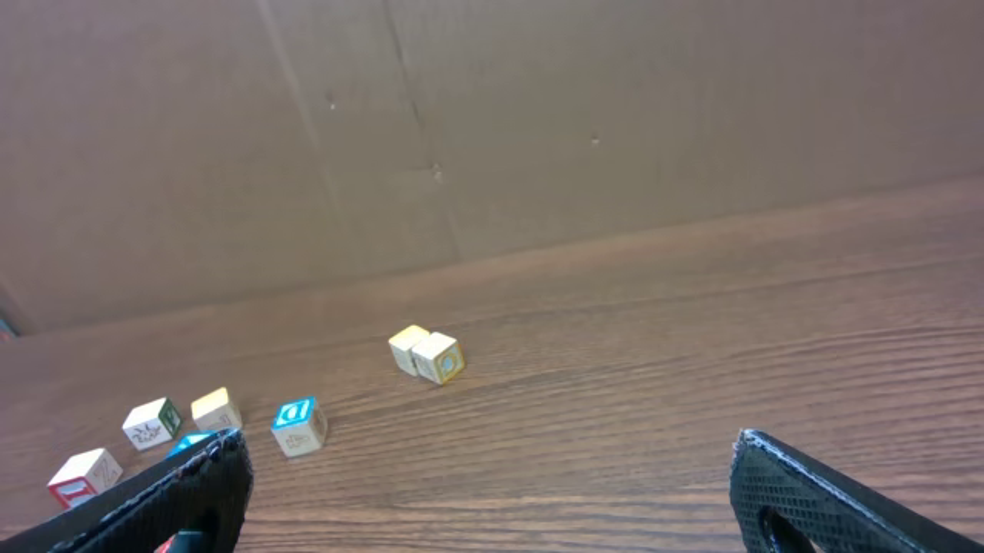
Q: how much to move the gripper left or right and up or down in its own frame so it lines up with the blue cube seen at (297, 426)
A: Left by 14.7 centimetres, down by 19.2 centimetres
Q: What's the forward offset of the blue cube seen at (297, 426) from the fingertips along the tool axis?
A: Around 22.4 centimetres
